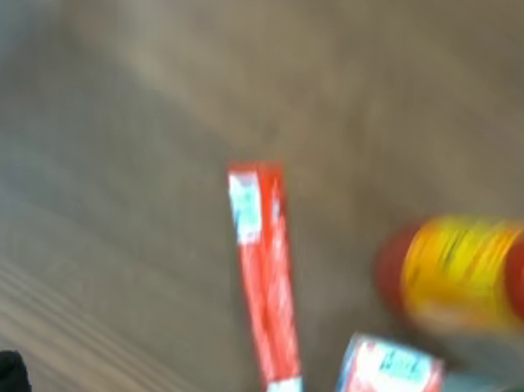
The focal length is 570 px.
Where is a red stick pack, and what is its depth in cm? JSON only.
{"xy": [255, 178], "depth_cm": 32.8}
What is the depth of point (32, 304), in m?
0.290
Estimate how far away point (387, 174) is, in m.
0.362
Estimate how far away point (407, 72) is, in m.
0.376
